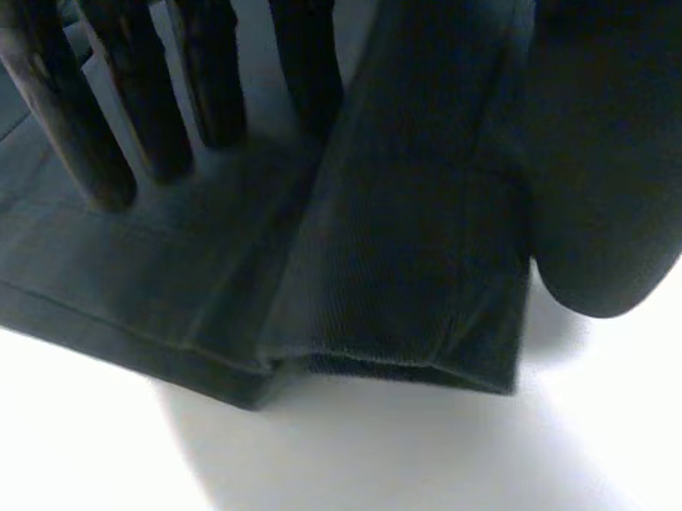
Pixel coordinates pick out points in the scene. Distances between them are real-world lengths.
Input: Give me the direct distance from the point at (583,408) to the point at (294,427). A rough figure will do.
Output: 8 centimeters
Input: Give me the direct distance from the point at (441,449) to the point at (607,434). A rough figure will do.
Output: 4 centimeters
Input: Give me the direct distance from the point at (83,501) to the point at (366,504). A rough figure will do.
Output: 8 centimeters
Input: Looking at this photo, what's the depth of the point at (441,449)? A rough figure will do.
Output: 16 centimeters
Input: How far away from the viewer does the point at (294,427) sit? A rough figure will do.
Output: 17 centimeters
